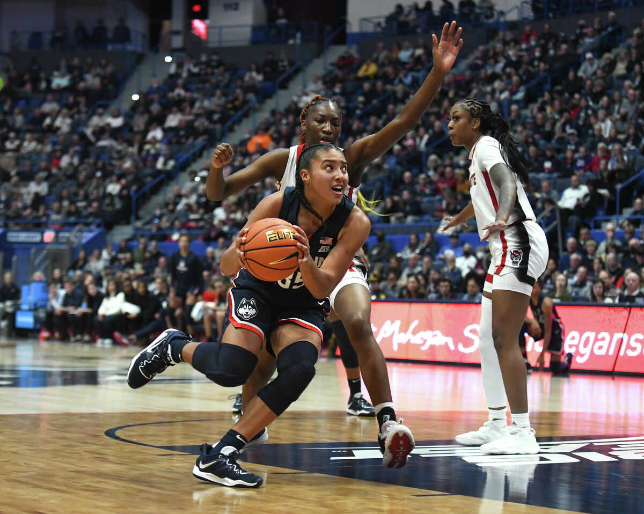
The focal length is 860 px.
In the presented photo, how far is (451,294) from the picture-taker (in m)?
13.0

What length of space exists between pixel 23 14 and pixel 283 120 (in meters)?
14.1

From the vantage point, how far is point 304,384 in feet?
12.9

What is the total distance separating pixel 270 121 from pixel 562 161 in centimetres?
973

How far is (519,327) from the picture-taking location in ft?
16.0

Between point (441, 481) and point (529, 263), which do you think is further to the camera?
point (529, 263)

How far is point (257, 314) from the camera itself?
417cm

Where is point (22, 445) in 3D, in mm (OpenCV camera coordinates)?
(-1604, 1011, 4594)

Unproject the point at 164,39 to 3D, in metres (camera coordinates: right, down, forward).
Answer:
(-5.71, -7.90, 31.09)

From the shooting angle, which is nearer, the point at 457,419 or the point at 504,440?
the point at 504,440

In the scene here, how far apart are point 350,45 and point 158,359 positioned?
2261 centimetres

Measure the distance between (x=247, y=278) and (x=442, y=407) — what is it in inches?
127

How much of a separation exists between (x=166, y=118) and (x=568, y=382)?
18.5 meters

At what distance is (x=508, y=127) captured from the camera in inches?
217

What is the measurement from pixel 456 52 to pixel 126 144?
21505 millimetres

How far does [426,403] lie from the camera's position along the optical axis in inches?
288

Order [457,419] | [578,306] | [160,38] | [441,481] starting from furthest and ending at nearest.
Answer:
[160,38], [578,306], [457,419], [441,481]

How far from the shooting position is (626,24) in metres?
19.9

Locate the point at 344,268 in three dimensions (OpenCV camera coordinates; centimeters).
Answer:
(11, 6, 418)

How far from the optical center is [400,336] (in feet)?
42.0

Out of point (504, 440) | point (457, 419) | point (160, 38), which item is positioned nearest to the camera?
point (504, 440)

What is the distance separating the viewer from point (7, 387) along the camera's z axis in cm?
784
